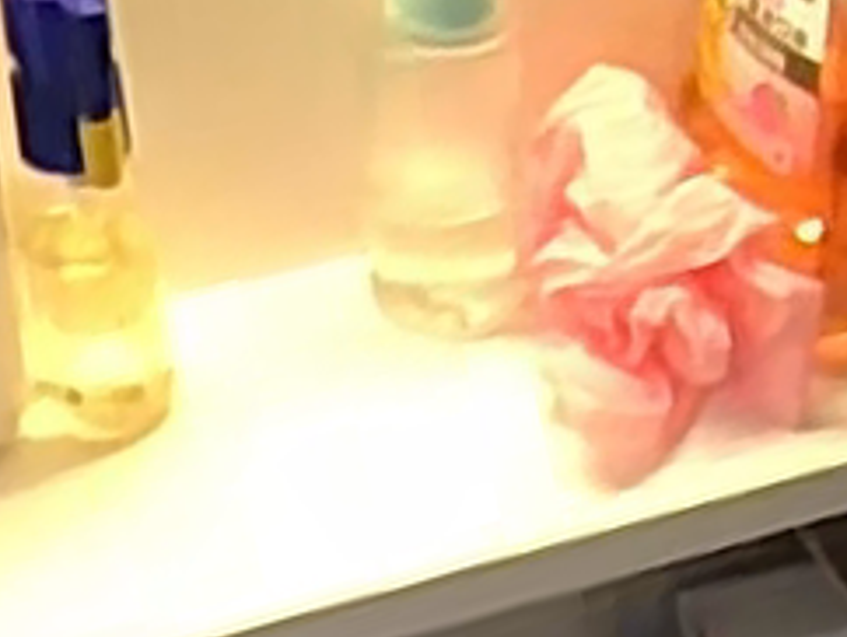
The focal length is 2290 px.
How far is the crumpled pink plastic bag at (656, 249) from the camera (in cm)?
48.0
